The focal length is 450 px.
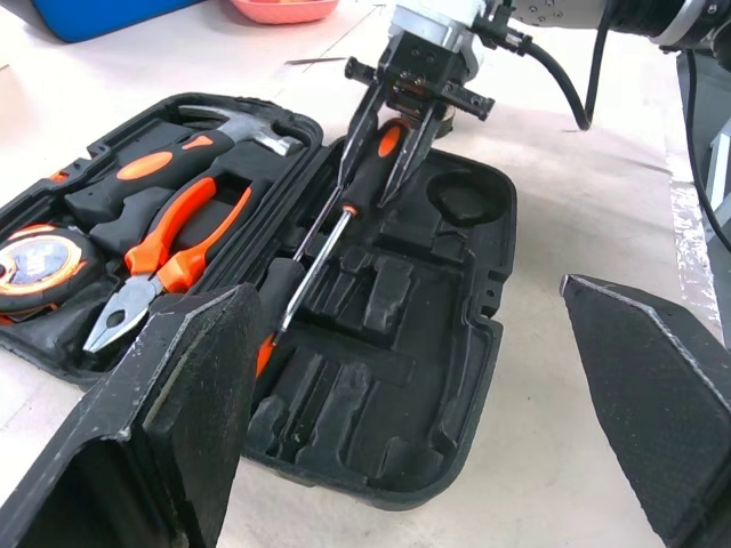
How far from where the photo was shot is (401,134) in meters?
0.278

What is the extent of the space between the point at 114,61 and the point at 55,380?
0.349m

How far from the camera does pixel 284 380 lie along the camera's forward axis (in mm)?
211

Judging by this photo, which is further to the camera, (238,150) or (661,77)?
(661,77)

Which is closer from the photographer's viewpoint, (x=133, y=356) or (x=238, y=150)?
(x=133, y=356)

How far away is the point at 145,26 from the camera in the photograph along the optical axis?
48.7cm

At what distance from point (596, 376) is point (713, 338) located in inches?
0.98

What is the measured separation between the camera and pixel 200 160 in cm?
30.1

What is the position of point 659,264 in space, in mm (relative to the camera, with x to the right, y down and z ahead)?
(203, -8, 308)

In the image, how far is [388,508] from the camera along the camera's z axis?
0.186 m

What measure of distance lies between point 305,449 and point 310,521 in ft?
0.093

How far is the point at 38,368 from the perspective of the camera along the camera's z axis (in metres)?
0.211

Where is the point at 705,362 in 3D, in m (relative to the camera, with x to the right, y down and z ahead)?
(0.048, 0.012, 0.063)

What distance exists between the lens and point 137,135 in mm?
313

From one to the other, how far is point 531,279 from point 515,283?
0.48 inches

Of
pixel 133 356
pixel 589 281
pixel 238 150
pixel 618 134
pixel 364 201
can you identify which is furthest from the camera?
pixel 618 134

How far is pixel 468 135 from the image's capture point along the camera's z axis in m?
0.392

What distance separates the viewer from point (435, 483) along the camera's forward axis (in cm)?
18.1

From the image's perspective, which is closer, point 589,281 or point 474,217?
point 589,281

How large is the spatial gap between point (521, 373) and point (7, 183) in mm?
345

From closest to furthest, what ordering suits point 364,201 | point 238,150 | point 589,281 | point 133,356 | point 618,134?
point 133,356 < point 589,281 < point 364,201 < point 238,150 < point 618,134

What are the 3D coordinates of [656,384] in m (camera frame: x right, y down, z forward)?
(0.045, 0.017, 0.069)
